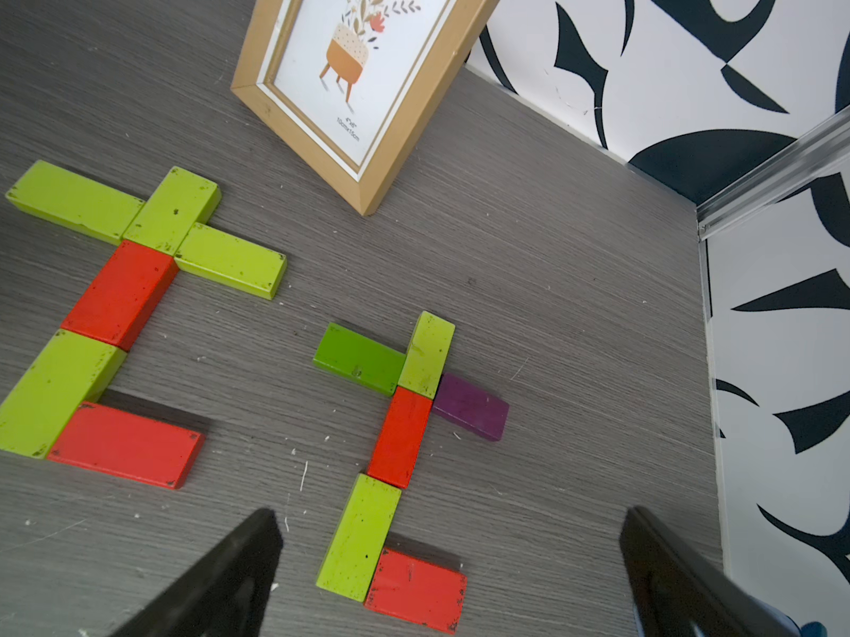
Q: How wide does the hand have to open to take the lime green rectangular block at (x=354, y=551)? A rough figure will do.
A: Just about 3 centimeters.
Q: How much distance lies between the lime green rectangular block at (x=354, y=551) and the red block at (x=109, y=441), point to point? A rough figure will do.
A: They're about 14 centimeters apart.
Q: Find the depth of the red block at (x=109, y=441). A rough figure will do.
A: 19 centimeters or so.
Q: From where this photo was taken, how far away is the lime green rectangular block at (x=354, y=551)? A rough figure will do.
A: Around 21 centimeters.
